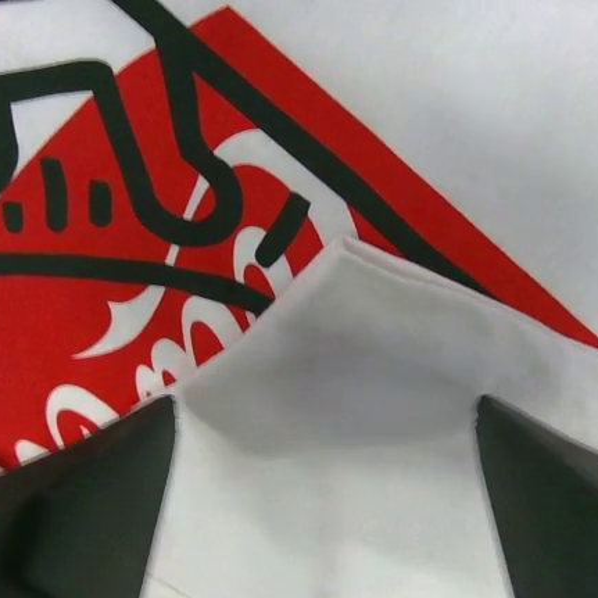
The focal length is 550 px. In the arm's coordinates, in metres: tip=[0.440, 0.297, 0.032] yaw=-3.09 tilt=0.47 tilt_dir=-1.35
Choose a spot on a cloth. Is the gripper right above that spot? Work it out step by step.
Cloth: pixel (326, 526)
Where the gripper would land: (330, 379)
Error right in the picture ≈ -0.001 m
Error up in the picture ≈ -0.060 m
Picture right, in the arm's axes = (cos(yaw), sin(yaw)) = (cos(-3.09), sin(-3.09)) = (-0.999, -0.052)
Picture up, in the arm's axes = (-sin(yaw), cos(yaw)) = (0.052, -0.999)
Move = error right · picture right + error up · picture up = -0.001 · (-0.999, -0.052) + (-0.060) · (0.052, -0.999) = (-0.002, 0.060) m
Target = tip + move = (0.440, 0.297) + (-0.002, 0.060) = (0.438, 0.357) m
Length of the move = √((-0.002)² + 0.060²) = 0.060 m
Lined up (within 0.02 m)? 0.060 ≥ 0.02, so no
